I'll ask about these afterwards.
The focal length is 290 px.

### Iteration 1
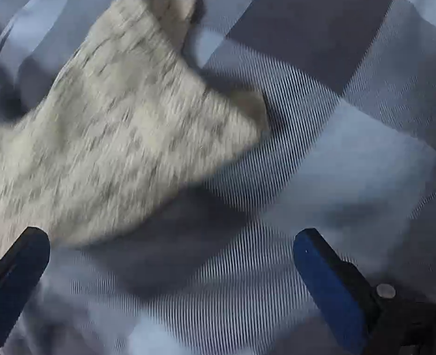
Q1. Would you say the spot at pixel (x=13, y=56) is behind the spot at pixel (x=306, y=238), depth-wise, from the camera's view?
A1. yes

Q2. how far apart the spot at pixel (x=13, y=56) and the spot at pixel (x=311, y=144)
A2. 0.200 m

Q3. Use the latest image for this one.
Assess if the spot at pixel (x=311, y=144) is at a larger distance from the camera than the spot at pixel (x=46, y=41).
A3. no

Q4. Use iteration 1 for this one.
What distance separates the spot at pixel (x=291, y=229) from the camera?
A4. 0.120 m


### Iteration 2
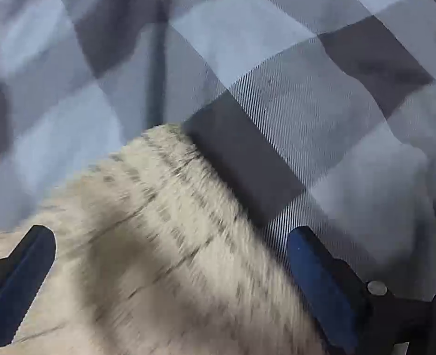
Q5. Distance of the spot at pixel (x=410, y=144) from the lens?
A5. 0.170 m

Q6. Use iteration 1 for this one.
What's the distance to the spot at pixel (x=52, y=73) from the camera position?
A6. 0.144 m

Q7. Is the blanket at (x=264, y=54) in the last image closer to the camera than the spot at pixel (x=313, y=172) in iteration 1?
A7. no


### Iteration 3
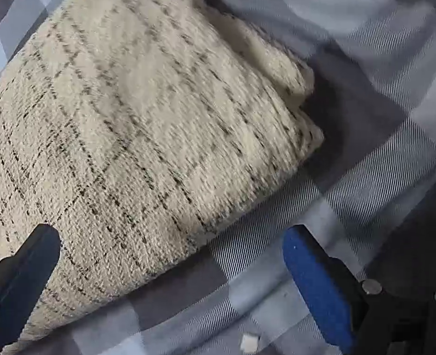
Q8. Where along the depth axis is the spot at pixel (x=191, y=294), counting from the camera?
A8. 0.182 m

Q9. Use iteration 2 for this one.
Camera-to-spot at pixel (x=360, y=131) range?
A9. 0.173 m


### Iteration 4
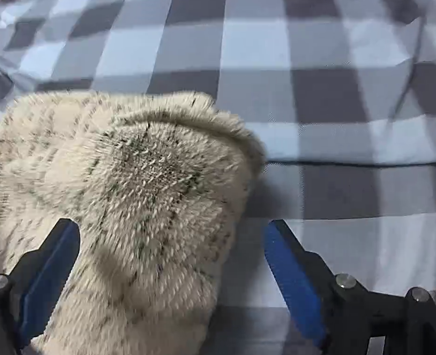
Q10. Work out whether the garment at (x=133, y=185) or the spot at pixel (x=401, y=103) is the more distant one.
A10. the spot at pixel (x=401, y=103)

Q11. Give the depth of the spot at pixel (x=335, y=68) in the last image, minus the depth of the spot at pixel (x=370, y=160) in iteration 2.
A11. 0.081 m

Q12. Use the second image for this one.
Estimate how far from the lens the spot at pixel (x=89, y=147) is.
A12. 0.177 m

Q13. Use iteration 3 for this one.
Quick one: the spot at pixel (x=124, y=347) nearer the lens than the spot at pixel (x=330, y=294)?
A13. no

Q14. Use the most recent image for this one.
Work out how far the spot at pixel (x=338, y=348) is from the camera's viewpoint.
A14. 0.057 m

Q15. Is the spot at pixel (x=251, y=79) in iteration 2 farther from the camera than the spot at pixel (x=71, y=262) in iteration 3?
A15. yes

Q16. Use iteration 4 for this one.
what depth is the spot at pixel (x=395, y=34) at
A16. 0.248 m

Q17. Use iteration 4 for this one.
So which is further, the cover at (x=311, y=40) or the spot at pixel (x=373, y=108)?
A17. the cover at (x=311, y=40)

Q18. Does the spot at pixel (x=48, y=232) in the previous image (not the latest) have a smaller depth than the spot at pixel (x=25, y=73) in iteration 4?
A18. yes

